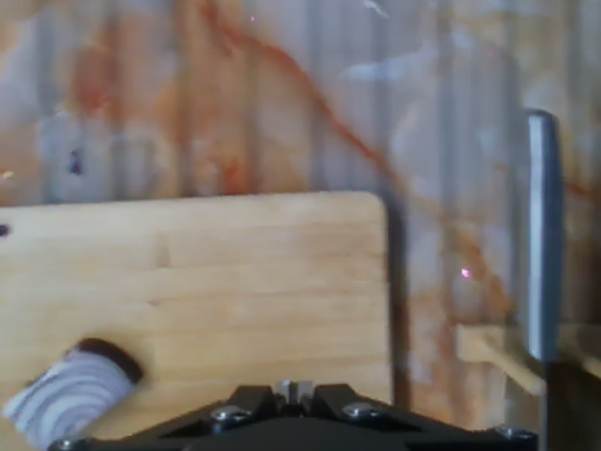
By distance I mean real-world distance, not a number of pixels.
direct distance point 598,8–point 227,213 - 26 centimeters
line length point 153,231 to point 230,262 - 5 centimeters
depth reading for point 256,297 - 41 centimeters
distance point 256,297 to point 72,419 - 12 centimeters
